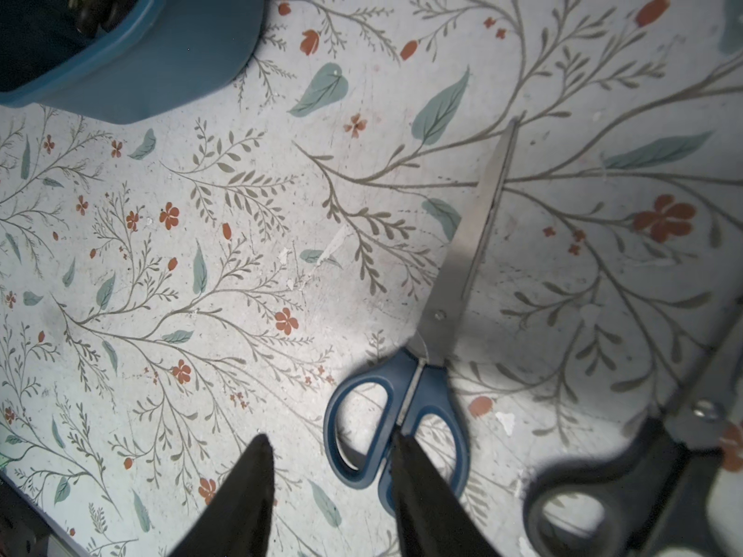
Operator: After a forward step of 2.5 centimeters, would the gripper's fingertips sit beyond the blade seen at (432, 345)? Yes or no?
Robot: No
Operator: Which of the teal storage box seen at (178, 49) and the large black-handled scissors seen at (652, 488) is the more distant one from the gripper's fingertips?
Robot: The teal storage box
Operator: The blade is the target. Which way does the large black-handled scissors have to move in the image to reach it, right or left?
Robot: Left
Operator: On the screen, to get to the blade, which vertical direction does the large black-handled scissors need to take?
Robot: Up
